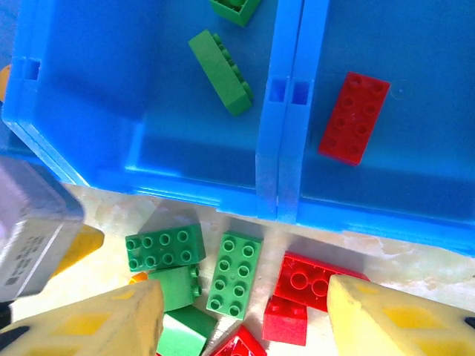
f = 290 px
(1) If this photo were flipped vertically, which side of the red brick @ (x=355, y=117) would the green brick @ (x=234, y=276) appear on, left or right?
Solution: left
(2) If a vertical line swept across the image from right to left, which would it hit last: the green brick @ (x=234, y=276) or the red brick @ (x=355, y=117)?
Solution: the green brick
